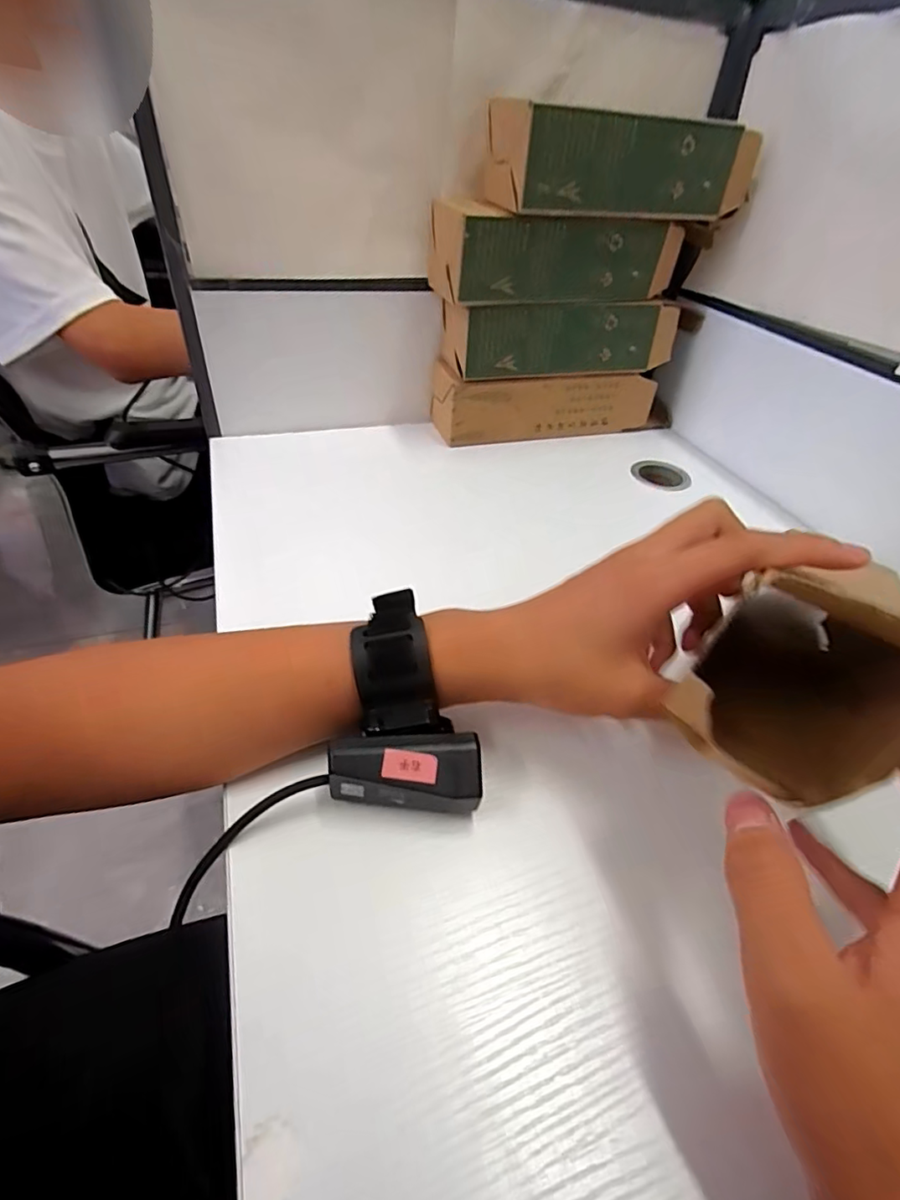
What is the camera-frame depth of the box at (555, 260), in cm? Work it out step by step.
Edges: (430, 251), (674, 266)
True size parallel to the image plane ≈ 22.2 cm
Size in the image = √((674 - 430)² + (266 - 251)²) = 244 px
Focal length ≈ 540 px
Distance = focal length · true size / size in the image = 540 · 22.2 / 244 = 49.1 cm
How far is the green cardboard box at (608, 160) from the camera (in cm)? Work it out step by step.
Edges: (488, 153), (752, 181)
True size parallel to the image plane ≈ 22.2 cm
Size in the image = √((752 - 488)² + (181 - 153)²) = 265 px
Distance = focal length · true size / size in the image = 540 · 22.2 / 265 = 45.2 cm
